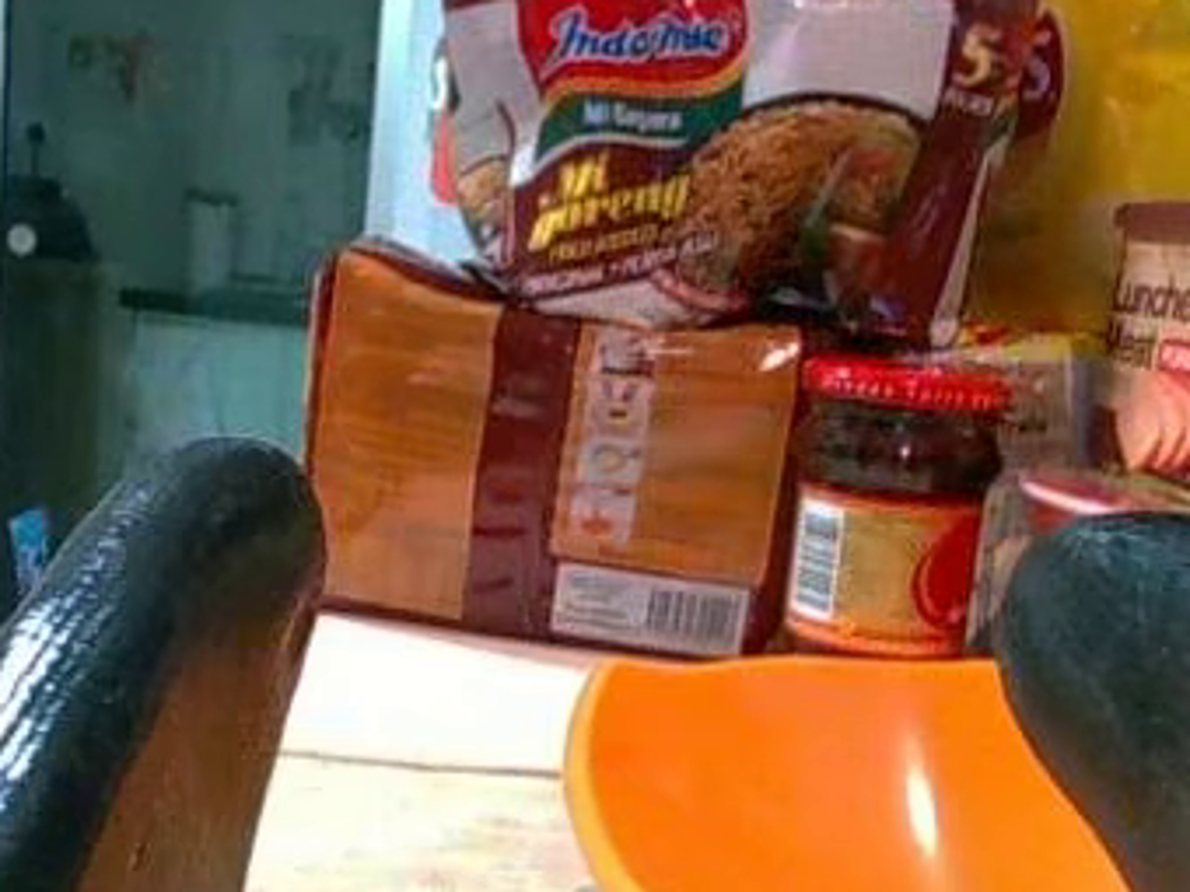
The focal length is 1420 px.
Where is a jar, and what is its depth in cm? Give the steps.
Position in the image: (897, 435)
Endpoints: (800, 501), (982, 514)
Size in pixels = √((982 − 800)² + (514 − 501)²) = 182 px
True size ≈ 5.3 cm
Depth = focal length × true size ÷ size in pixels = 1420 × 5.3 ÷ 182 = 41.4 cm
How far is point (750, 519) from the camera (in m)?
0.467
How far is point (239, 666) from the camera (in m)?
0.084
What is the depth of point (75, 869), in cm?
6.0
